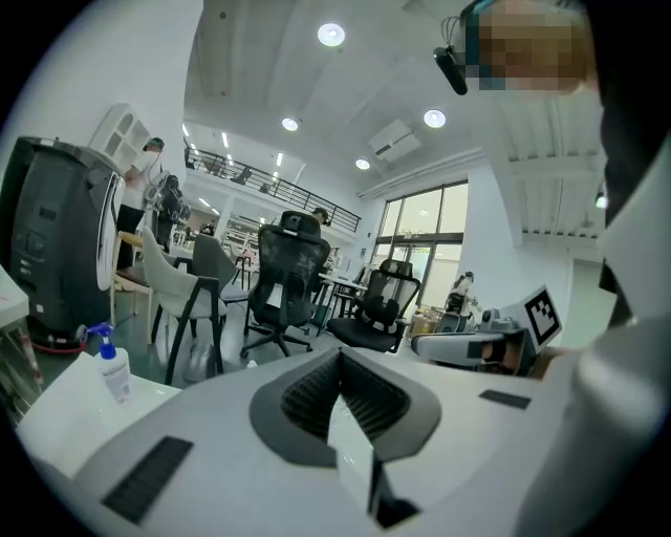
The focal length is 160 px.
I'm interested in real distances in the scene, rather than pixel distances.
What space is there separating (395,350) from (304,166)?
21.866 ft

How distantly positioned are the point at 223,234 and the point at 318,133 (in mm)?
4859

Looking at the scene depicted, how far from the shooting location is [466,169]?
3.061 meters

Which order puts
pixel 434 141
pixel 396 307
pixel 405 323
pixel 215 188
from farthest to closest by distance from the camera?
pixel 215 188 > pixel 434 141 > pixel 396 307 > pixel 405 323

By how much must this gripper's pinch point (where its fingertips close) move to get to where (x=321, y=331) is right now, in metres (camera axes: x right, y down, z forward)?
(-0.192, 0.732, 1.800)

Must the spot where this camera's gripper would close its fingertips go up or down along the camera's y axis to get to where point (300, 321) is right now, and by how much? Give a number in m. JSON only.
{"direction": "down", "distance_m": 0.312}

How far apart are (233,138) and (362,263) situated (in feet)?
22.126

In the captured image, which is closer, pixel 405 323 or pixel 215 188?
pixel 405 323

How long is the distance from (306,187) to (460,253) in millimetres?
5579

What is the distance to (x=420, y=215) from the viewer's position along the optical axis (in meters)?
4.491

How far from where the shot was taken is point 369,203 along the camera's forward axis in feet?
21.435

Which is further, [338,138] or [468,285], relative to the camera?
[338,138]

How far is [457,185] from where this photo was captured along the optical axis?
3558 mm

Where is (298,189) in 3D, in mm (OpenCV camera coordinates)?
(-1450, -3106, 5628)

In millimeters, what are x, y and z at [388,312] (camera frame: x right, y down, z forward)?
(483, 390, 1389)

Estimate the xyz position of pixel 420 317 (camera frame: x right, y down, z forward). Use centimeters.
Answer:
(174.2, 97.7, 294.7)

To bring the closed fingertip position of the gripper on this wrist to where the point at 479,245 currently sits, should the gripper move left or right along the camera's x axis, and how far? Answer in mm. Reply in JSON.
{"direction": "right", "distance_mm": 3058}

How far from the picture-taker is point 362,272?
18.227 feet

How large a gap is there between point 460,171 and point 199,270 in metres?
5.527

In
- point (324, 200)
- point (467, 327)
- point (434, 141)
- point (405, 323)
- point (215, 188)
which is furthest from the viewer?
point (324, 200)

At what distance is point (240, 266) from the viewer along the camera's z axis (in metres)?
2.603

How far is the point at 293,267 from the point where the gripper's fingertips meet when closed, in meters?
0.997

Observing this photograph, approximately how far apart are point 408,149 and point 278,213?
4787 millimetres

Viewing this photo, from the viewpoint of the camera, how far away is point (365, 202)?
673.6 centimetres

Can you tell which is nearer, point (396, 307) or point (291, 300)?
point (291, 300)

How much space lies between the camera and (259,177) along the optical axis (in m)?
5.168

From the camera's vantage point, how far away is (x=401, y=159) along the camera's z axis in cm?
471.0
